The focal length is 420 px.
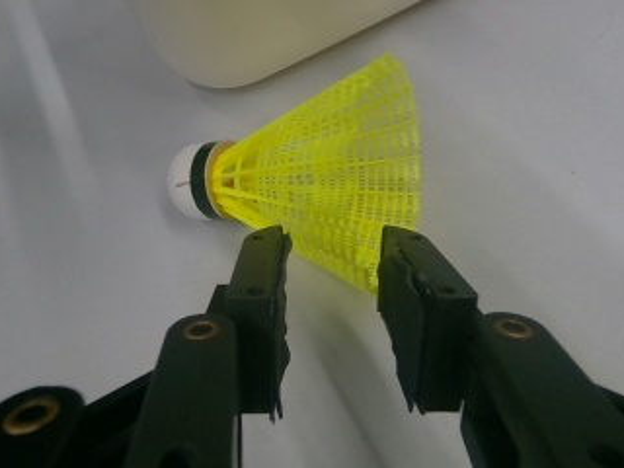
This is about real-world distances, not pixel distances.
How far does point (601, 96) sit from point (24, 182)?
0.741 feet

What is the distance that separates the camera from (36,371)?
134mm

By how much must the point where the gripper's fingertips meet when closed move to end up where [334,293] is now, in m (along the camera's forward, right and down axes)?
(0.021, 0.002, 0.010)

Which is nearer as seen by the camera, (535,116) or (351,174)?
(351,174)

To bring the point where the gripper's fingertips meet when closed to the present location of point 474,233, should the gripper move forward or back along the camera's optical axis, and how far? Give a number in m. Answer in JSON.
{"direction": "forward", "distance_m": 0.024}

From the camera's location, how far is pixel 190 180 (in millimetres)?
136

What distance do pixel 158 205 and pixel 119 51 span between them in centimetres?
9.6

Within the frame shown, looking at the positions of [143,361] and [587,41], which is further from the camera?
[587,41]

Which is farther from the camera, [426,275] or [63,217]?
[63,217]

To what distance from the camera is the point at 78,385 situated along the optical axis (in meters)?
0.13

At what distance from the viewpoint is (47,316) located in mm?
142

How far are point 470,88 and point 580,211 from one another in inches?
2.39

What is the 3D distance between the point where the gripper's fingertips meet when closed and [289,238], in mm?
15

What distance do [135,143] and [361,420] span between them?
0.446 feet

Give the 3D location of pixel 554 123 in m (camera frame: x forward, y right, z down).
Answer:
(0.152, 0.086, -0.039)

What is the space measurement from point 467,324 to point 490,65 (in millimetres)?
132

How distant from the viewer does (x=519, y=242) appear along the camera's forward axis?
0.13m

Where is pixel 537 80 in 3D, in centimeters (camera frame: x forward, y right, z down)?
(16.2, 8.5, -5.8)

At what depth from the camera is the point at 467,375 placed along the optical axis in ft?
0.24

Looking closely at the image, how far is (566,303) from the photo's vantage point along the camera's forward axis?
12.4 centimetres

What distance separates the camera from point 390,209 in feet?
0.37

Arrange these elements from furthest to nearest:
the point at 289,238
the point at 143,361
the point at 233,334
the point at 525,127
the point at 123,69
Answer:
the point at 123,69, the point at 525,127, the point at 143,361, the point at 289,238, the point at 233,334

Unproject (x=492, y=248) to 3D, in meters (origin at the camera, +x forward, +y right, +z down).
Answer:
(0.134, 0.056, 0.005)

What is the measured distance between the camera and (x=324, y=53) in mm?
181

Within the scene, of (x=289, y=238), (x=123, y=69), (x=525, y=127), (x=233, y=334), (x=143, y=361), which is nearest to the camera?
(x=233, y=334)

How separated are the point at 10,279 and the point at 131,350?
0.06 metres

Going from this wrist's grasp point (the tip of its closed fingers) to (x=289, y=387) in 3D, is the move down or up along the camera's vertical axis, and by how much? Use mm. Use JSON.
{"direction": "down", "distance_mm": 36}
